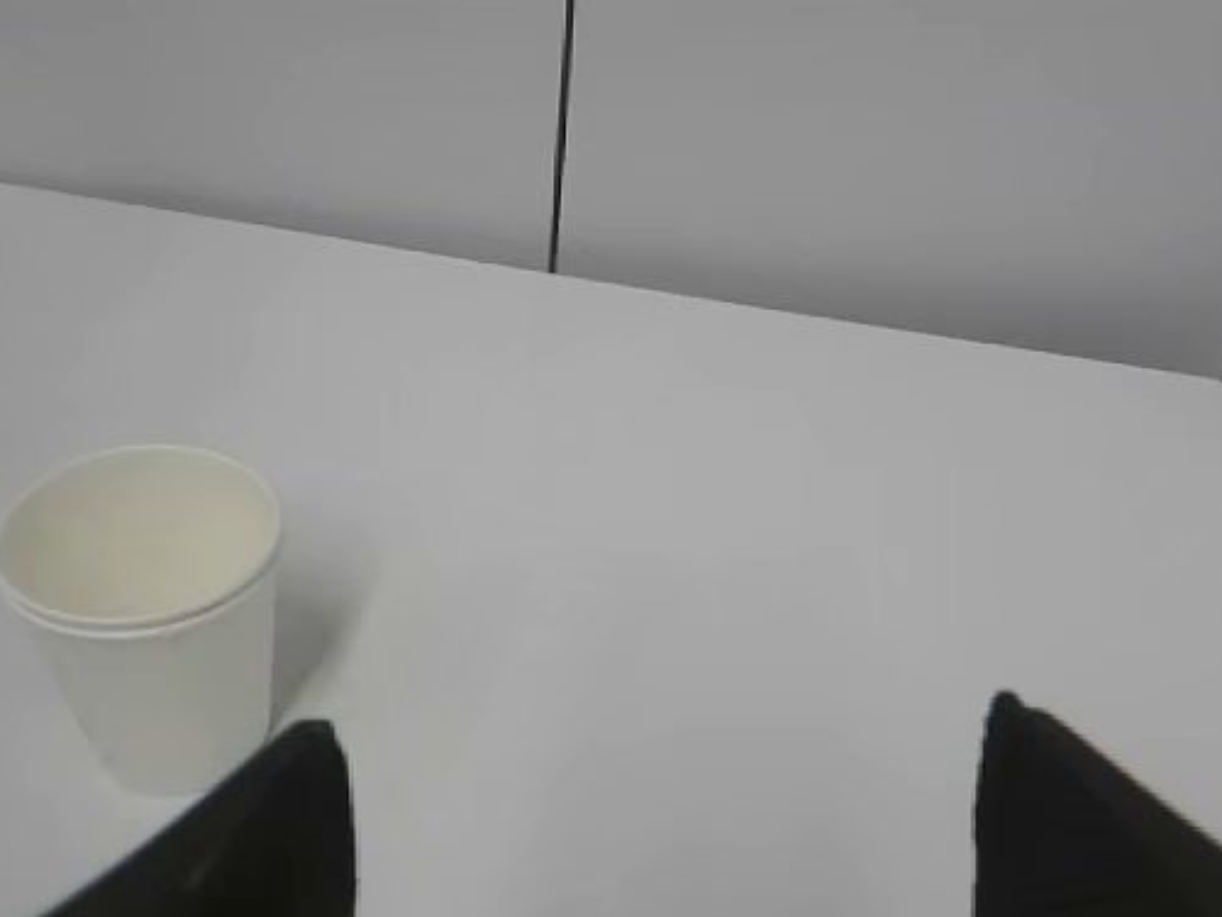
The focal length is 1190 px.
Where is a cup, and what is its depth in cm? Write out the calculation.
Location: (132, 559)
Edges: (136, 447), (136, 791)
Size in pixels = 791 − 447 = 344 px
Actual size ≈ 10.6 cm
Distance from the camera = focal length × actual size / size in pixels = 1190 × 10.6 / 344 = 36.7 cm
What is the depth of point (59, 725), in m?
0.391
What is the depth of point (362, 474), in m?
0.494
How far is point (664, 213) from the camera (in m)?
0.619
